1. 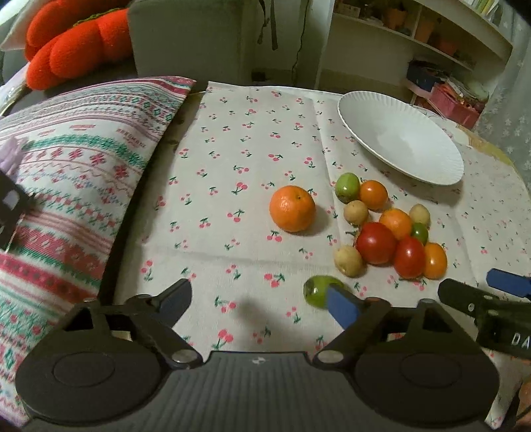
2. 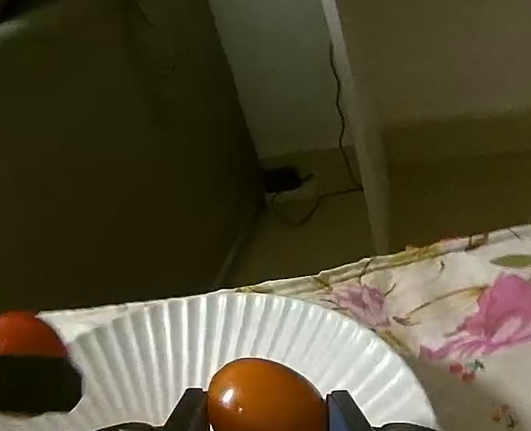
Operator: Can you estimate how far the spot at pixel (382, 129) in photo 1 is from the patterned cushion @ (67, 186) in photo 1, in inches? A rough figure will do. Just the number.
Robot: 17
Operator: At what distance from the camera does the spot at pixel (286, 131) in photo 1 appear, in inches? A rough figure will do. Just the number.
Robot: 13
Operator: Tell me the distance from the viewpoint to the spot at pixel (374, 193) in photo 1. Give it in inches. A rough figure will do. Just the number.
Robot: 9
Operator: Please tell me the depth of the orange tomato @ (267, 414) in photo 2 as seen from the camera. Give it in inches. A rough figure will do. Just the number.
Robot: 5
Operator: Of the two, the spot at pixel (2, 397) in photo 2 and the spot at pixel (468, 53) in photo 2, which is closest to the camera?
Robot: spot at pixel (2, 397) in photo 2
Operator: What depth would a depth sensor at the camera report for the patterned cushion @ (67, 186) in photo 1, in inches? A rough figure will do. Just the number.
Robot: 7
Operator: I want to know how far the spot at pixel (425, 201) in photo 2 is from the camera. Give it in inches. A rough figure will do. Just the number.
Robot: 41
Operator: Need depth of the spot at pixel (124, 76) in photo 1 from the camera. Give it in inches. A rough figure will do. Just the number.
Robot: 14
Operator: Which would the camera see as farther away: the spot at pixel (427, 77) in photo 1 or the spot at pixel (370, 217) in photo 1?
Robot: spot at pixel (427, 77) in photo 1
